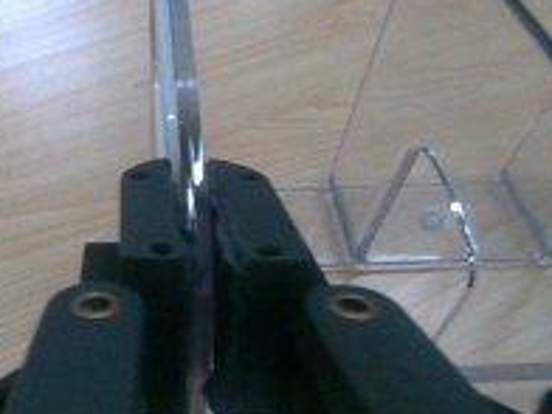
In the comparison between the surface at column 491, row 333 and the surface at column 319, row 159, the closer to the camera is the surface at column 491, row 333.
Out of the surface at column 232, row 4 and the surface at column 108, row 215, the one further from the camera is the surface at column 232, row 4.
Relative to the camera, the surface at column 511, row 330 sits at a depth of 252mm.
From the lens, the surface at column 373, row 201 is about 282mm away.
